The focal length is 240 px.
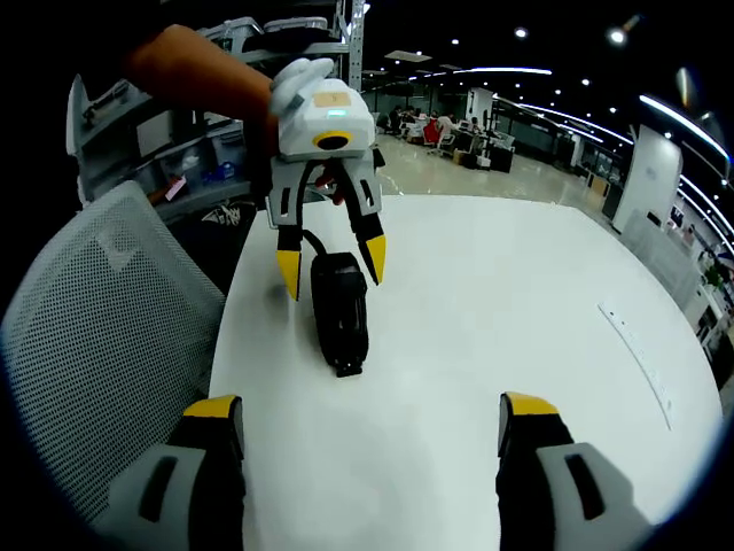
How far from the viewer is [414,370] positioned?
0.222 meters

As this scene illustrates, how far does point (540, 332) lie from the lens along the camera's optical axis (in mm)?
254

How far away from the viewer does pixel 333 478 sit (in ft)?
0.466

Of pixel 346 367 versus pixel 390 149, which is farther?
pixel 390 149

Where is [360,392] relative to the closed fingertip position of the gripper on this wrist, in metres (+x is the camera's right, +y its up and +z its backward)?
(-0.013, -0.035, -0.078)

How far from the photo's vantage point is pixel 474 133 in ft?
12.197

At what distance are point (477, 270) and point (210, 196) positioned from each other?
3.372 ft

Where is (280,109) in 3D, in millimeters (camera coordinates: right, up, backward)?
(-65, 125, -131)

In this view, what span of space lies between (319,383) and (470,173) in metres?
4.443

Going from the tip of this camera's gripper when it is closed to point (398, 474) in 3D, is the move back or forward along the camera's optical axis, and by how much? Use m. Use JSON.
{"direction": "forward", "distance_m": 0.021}

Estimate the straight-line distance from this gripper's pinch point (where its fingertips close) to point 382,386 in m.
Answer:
0.089

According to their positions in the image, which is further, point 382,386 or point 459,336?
point 459,336

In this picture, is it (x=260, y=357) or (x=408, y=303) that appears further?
(x=408, y=303)

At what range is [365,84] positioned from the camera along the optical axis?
449.8 centimetres

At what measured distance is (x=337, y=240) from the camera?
1.297 ft

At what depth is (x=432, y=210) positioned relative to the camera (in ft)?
1.662

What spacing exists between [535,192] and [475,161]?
1.324 meters

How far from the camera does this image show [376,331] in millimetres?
257

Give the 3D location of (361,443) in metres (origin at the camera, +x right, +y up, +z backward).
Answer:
(-0.008, -0.130, -0.167)

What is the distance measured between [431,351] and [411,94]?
6.571 metres

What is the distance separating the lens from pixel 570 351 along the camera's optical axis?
0.226m

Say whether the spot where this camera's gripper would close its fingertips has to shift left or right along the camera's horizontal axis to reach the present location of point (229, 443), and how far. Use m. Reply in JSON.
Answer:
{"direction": "left", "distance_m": 0.054}

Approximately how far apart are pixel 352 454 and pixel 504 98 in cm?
666.6

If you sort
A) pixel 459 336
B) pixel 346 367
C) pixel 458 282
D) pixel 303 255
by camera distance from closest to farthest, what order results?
1. pixel 346 367
2. pixel 459 336
3. pixel 458 282
4. pixel 303 255

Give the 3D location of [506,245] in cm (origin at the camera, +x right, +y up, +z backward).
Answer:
(26.1, 7.5, -41.2)

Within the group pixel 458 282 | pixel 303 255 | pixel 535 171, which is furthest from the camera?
pixel 535 171

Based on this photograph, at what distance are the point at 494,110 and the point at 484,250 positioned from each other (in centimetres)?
611.9
